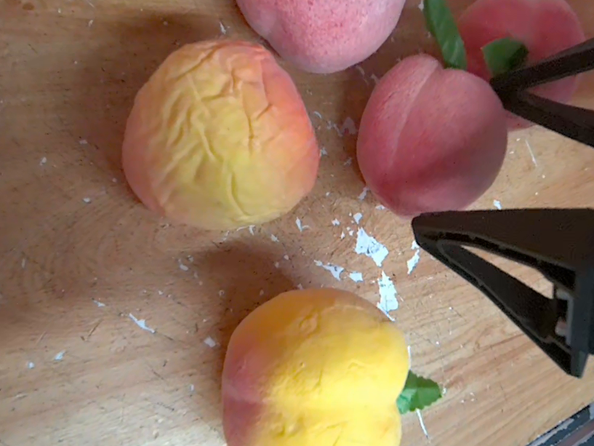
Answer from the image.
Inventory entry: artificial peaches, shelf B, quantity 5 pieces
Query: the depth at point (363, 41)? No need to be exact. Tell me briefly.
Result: About 0.21 m.
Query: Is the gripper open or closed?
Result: The gripper is open.
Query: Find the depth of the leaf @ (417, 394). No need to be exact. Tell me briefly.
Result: 0.21 m, roughly.
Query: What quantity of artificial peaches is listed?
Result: 5 pieces
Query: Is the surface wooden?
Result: Yes, it looks like wood.
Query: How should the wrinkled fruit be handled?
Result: Grip it gently around its sides.
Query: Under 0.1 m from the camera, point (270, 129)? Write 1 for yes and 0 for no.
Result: 0
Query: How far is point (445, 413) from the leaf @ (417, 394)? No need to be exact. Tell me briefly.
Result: Estimated: 0.09 m.
